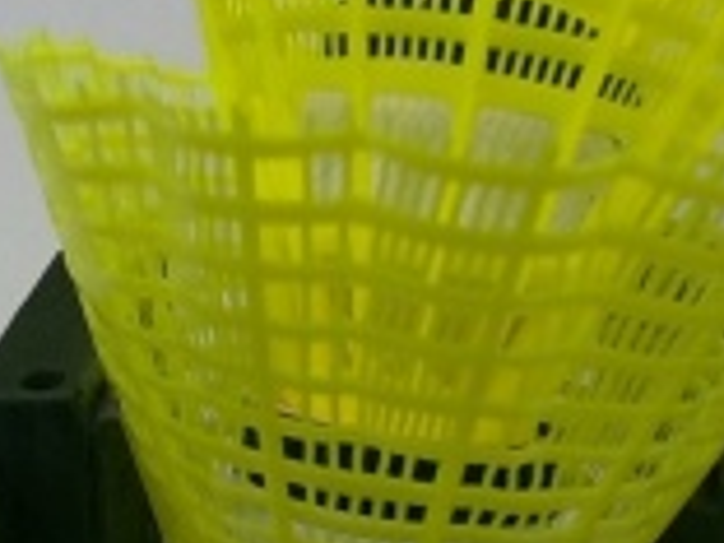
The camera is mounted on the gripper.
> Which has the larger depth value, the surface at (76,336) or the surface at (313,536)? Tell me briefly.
The surface at (76,336), I'd say.
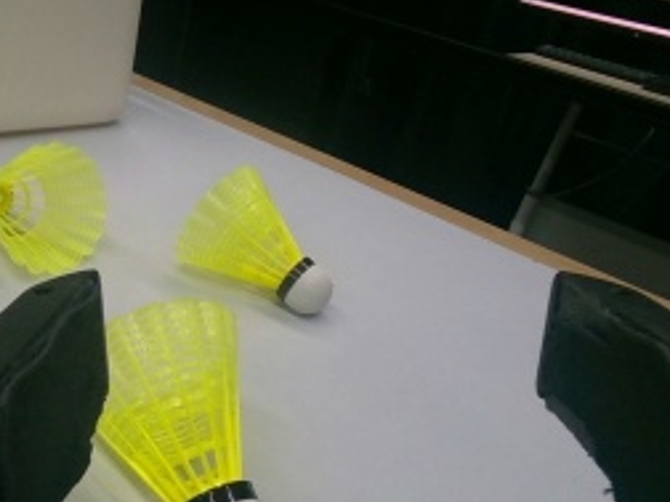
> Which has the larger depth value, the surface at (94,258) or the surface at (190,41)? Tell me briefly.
The surface at (190,41), I'd say.
